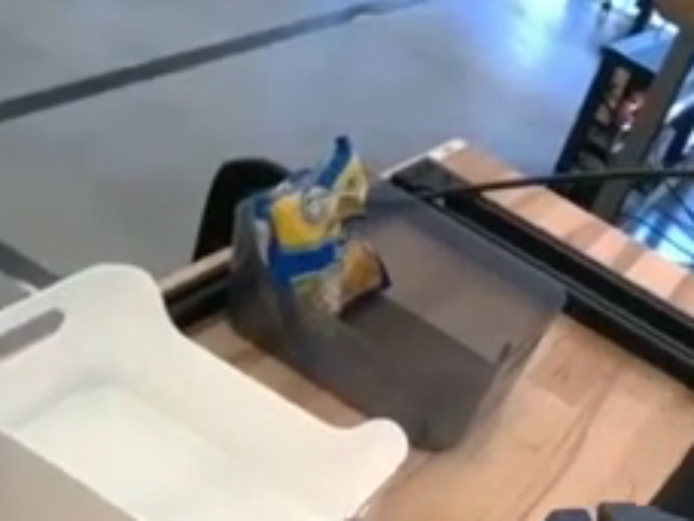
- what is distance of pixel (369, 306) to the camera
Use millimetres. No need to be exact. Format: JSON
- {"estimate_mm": 723}
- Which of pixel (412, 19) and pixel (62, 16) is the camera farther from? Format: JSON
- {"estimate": "pixel (412, 19)"}
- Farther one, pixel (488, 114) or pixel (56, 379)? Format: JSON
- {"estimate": "pixel (488, 114)"}
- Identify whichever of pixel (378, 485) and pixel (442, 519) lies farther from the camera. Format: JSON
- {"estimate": "pixel (442, 519)"}
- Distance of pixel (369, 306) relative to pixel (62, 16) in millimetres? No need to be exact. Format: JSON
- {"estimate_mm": 2438}
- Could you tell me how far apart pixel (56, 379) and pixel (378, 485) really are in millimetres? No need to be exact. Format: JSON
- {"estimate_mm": 189}
